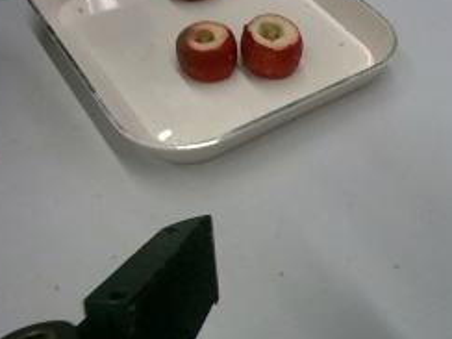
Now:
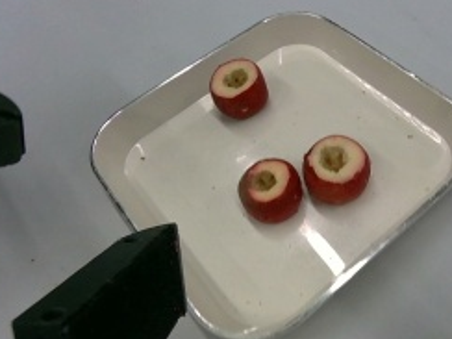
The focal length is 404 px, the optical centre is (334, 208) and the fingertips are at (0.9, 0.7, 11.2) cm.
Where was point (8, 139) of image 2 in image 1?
out of view
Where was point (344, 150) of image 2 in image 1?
[282, 28]
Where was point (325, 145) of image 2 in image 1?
[265, 20]
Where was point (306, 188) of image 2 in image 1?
[241, 56]
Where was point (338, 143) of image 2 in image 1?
[277, 21]
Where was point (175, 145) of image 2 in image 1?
[117, 7]
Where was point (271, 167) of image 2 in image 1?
[211, 27]
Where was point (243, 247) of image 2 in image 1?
[171, 96]
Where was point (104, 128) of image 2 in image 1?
out of view
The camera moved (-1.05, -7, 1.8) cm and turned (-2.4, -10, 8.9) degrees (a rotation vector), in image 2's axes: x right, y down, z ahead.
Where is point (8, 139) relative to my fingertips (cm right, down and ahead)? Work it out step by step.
In image 1: out of view, so can't triangulate
Depth ≈ 14.1 cm
Right of the camera = (x - centre x) * depth / focal length = (8 - 334) * 14.1 / 404 = -11.4 cm
Down from the camera = (y - centre y) * depth / focal length = (139 - 208) * 14.1 / 404 = -2.4 cm
Offset = (right, down, depth) - fingertips = (-11.4, -2.4, 14.1) - (0.9, 0.7, 11.2) = (-12.3, -3.1, 2.9) cm
Would the fingertips close on that exact spot? no
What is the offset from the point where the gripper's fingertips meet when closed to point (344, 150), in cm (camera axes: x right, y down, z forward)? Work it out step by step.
In image 1: (282, 28)
Lens distortion: small
Corrected for the turn = (282, 28) rotated by (2.4, 10, -8.9) degrees = (324, 15)
Disparity in y = 15 - 150 = -135 px
Pixels from centre = 15 - 208 = -193 px
Depth = (focal length * move down - pixels from centre * move ahead) / disparity = (404 * (-7) - (-193) * 1.8) / (-135) = (-2828 - (-347.4)) / (-135) = -2480.6 / (-135) = 18.4 cm
Right of the camera = (x - centre x) * depth / focal length = (344 - 334) * 18.4 / 404 = 0.5 cm
Down from the camera = (y - centre y) * depth / focal length = (150 - 208) * 18.4 / 404 = -2.6 cm
Offset = (right, down, depth) - fingertips = (0.5, -2.6, 18.4) - (0.9, 0.7, 11.2) = (-0.4, -3.3, 7.2) cm
Would the fingertips close on that exact spot? no
